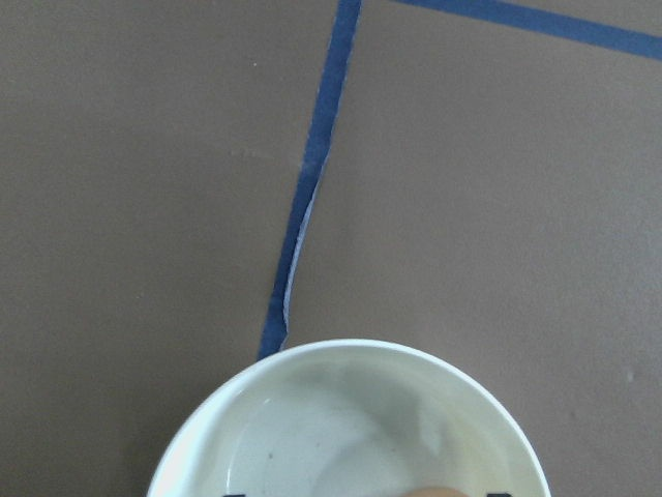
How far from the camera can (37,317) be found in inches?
7.44

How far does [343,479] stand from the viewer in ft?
0.600

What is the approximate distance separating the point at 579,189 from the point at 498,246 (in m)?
0.042

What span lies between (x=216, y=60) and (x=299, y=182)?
0.203 feet

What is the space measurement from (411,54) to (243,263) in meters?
0.111

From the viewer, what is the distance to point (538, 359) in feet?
0.627

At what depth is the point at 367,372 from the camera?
18.0 centimetres

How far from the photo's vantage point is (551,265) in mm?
194

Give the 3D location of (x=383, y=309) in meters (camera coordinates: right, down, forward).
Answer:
(0.021, 0.023, 0.192)

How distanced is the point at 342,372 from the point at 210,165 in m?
0.098

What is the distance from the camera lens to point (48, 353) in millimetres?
188

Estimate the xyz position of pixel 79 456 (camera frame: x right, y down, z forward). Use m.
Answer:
(-0.097, 0.079, 0.184)

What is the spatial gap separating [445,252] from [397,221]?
0.023 meters

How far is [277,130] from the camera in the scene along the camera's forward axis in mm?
197

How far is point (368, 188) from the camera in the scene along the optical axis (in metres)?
0.196

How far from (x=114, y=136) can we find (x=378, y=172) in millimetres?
108

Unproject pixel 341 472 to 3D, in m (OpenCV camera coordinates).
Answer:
(0.004, 0.084, 0.183)

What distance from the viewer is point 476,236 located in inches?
7.67
